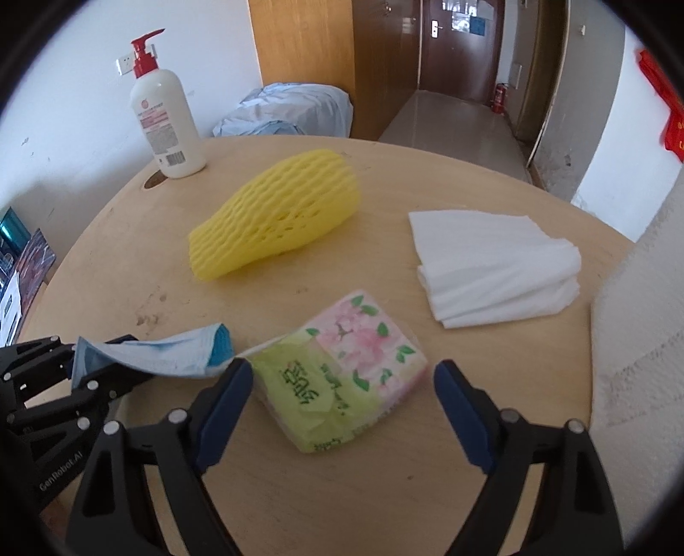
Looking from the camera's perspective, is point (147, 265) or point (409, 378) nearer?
point (409, 378)

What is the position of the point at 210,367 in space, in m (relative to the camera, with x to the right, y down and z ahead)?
(-0.061, 0.035, 0.107)

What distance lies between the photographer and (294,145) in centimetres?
25.7

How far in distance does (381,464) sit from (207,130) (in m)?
1.382

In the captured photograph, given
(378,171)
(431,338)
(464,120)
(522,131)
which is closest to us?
(431,338)

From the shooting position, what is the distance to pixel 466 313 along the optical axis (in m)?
0.131

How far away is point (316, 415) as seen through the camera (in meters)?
0.099

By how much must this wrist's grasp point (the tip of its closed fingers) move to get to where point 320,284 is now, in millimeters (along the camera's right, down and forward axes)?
(-14, -40, 24)

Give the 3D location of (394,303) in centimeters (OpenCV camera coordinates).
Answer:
(2.9, 0.7, 14.4)

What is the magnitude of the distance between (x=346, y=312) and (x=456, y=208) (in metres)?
0.130

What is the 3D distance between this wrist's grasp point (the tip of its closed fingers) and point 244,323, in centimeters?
6.2

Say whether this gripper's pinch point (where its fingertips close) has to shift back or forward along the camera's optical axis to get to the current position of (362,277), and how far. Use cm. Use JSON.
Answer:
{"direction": "forward", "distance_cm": 2.5}

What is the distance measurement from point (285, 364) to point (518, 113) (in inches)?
117.45

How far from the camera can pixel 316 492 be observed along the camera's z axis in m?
0.093

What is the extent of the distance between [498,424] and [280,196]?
14.7 centimetres

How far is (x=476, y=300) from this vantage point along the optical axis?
131mm

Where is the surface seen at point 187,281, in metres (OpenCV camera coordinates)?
(-0.110, -0.007, 0.163)

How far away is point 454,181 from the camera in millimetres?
206

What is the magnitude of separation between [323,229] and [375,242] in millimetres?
36

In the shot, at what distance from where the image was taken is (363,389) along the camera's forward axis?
0.348 ft

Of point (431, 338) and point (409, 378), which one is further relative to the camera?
point (431, 338)

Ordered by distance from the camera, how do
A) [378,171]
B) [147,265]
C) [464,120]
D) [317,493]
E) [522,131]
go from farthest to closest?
[464,120] > [522,131] > [378,171] > [147,265] > [317,493]

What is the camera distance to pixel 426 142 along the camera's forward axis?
1670mm

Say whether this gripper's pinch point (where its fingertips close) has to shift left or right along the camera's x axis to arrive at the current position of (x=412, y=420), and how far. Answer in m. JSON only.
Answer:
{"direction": "right", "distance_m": 0.032}

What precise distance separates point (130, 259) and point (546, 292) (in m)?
0.331

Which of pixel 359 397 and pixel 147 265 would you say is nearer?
pixel 359 397

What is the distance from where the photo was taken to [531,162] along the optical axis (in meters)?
1.448
